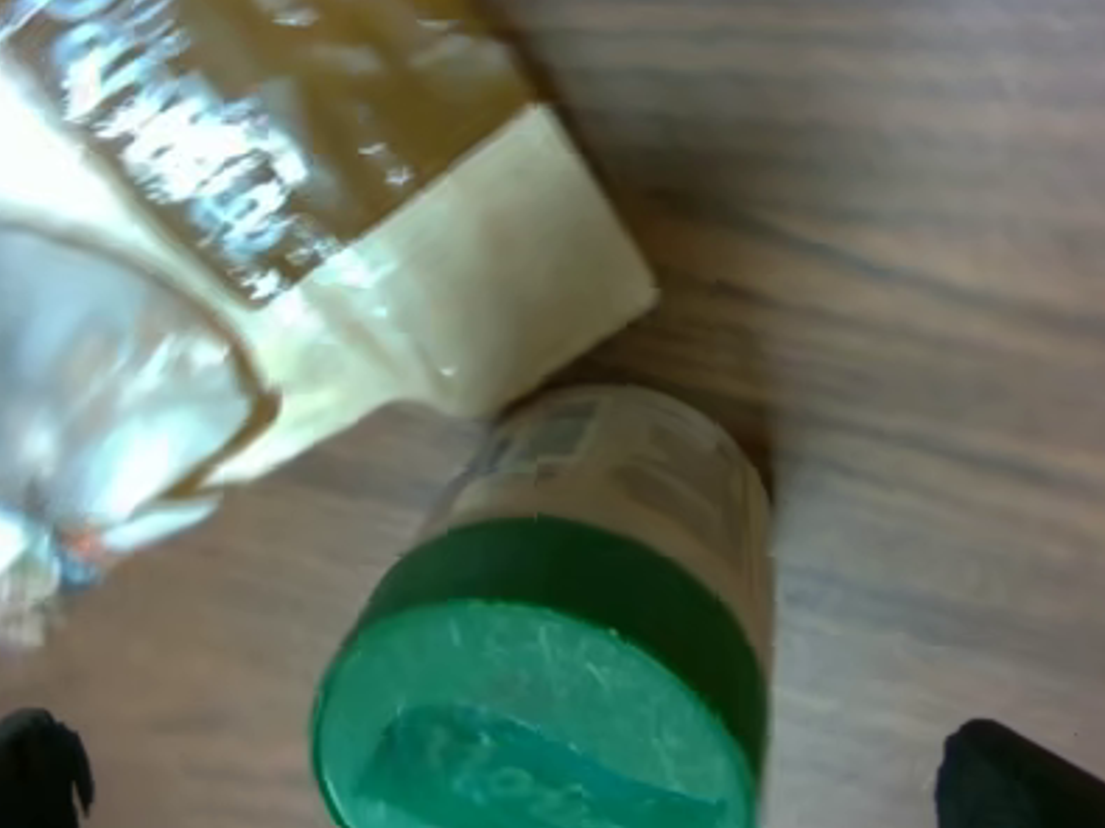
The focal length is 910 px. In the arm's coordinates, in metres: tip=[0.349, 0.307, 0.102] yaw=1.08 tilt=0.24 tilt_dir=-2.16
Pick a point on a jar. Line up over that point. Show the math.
Jar: pixel (552, 686)
Spot straight below the gripper: (569, 641)
Error right in the image ≈ -0.002 m
Error up in the image ≈ -0.007 m
Image right, in the arm's axes = (cos(yaw), sin(yaw)) = (cos(1.08), sin(1.08)) = (0.471, 0.882)
Image up, in the arm's axes = (-sin(yaw), cos(yaw)) = (-0.882, 0.471)
Move = error right × image right + error up × image up = -0.002 × (0.471, 0.882) + (-0.007) × (-0.882, 0.471) = (0.005, -0.005) m
Goal = tip + move = (0.349, 0.307) + (0.005, -0.005) = (0.354, 0.302) m
Length of the move = √(0.005² + (-0.005)²) = 0.007 m
Lined up to begin with (within 0.02 m)? 0.007 < 0.02, so yes
